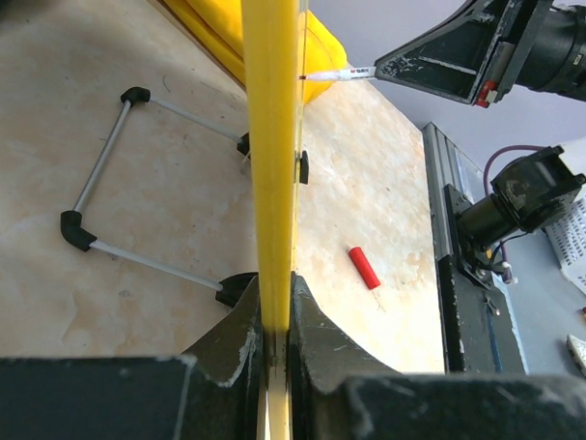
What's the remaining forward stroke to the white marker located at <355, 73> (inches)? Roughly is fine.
Approximately 10 in
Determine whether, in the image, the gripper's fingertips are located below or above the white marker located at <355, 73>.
Below
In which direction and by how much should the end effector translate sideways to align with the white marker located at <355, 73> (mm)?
Right: 67 mm
